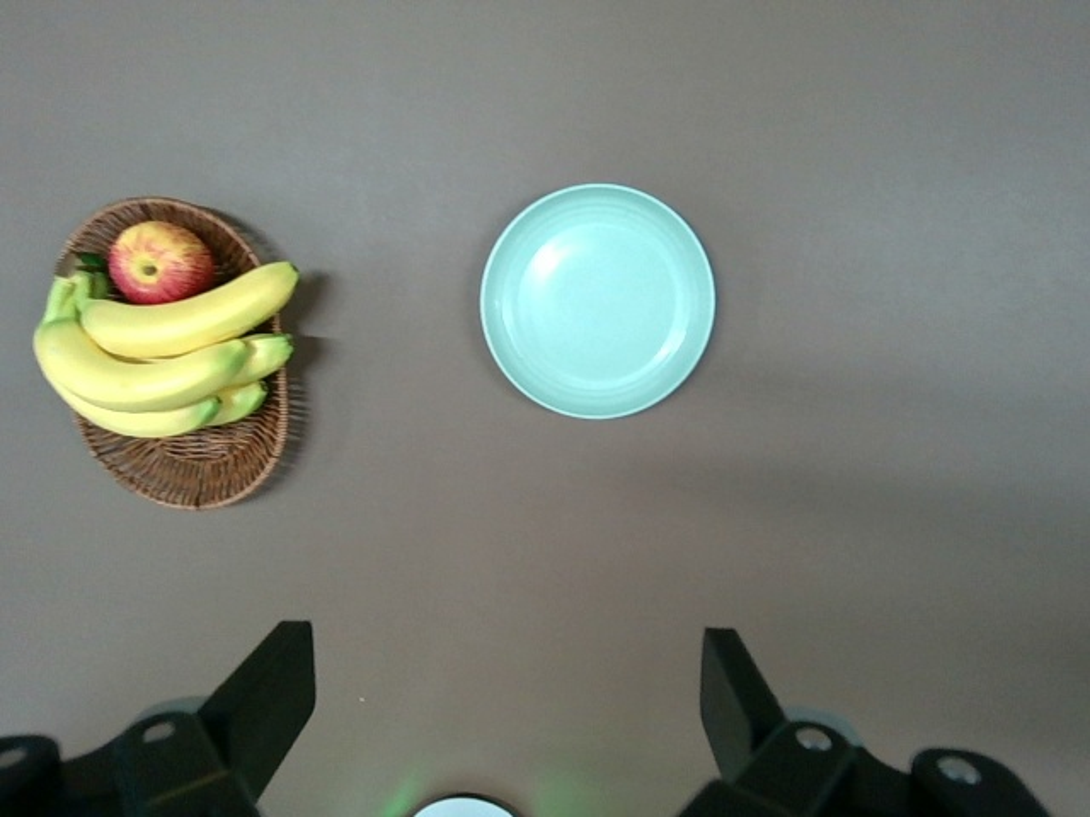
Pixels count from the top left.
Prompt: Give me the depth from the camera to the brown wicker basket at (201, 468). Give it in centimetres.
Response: The depth is 62.6 cm.

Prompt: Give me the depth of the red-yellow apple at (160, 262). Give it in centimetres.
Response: The depth is 52.6 cm.

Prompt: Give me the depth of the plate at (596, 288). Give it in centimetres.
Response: The depth is 57.9 cm.

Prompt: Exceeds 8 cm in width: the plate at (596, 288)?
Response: yes

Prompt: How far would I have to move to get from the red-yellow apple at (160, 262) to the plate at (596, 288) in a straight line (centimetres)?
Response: Around 35.7 cm, point to point.

